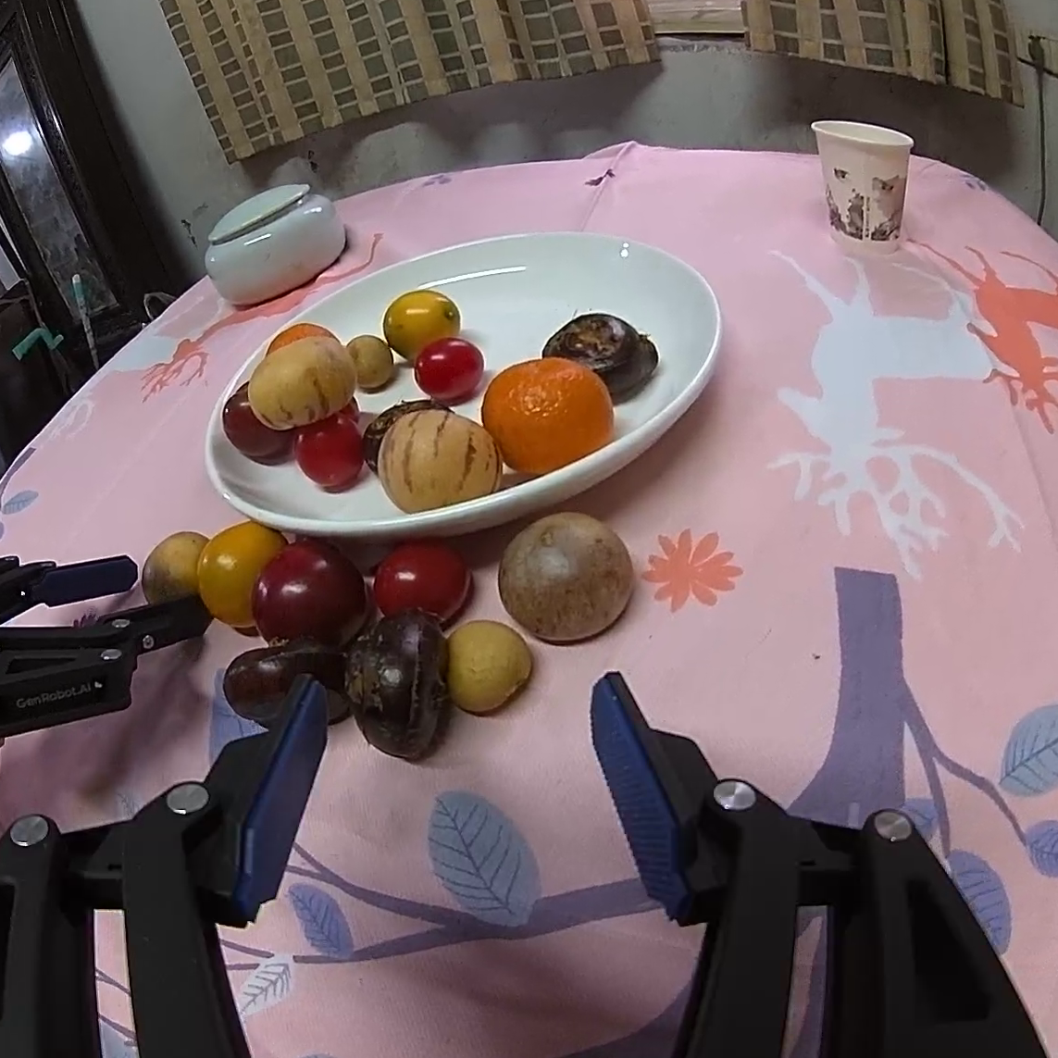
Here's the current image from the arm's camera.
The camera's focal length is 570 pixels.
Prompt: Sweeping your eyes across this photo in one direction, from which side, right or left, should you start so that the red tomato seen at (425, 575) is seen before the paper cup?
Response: left

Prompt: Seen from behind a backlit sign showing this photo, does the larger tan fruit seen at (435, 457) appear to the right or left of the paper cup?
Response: right

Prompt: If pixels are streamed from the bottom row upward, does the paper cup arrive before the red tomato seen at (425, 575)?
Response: no

